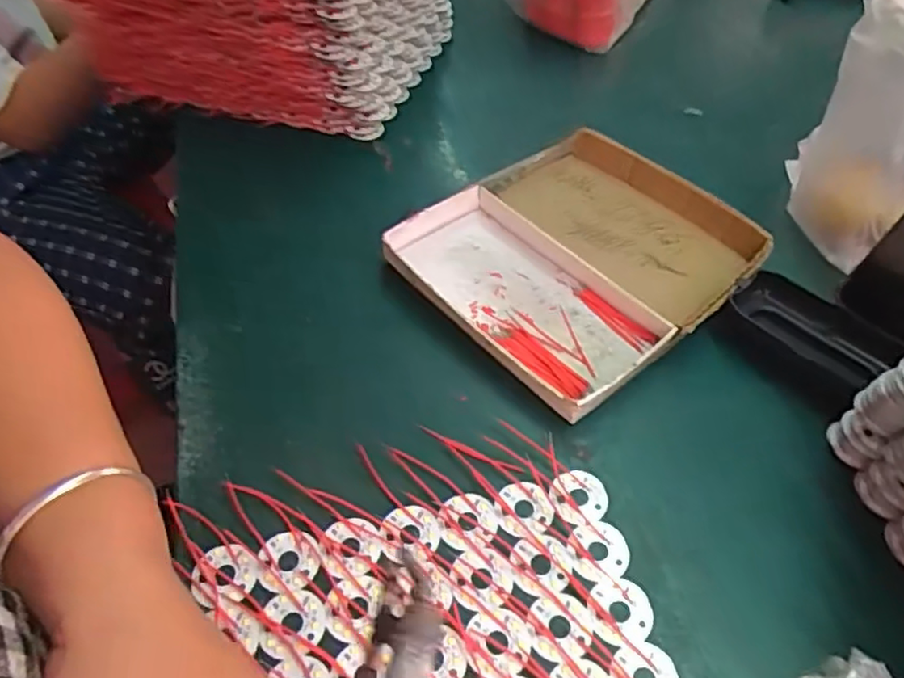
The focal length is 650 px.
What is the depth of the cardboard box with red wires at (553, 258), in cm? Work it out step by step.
Edges: (382, 236), (770, 253)
Actual span ≈ 27.7 cm
Span in pixels = √((770 − 382)² + (253 − 236)²) = 388 px
Distance from the camera = focal length × actual span / span in pixels = 650 × 27.7 / 388 = 46.4 cm
